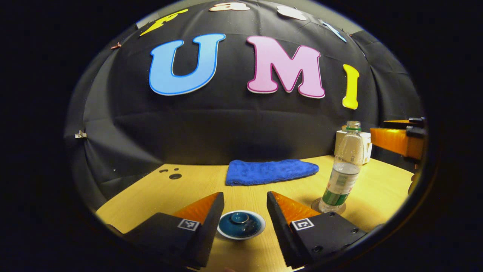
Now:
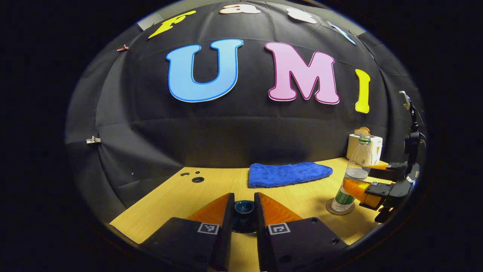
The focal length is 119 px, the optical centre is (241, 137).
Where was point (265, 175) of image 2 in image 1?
[244, 172]
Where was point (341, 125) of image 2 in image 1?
[327, 121]
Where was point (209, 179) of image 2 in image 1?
[186, 176]
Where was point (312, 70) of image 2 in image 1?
[295, 62]
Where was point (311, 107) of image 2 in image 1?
[294, 101]
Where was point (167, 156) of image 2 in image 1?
[148, 152]
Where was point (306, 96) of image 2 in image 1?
[288, 89]
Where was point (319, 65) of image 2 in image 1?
[304, 58]
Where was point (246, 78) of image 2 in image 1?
[226, 70]
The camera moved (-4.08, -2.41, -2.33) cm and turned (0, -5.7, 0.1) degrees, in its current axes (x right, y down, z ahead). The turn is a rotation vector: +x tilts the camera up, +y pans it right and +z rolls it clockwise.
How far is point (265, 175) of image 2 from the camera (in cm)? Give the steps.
In image 1: (244, 172)
Lens distortion: too large to triangulate
Depth by eye ≈ 45.6 cm
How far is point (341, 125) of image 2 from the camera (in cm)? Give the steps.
In image 1: (327, 121)
Lens distortion: too large to triangulate
Depth by eye ≈ 44.1 cm
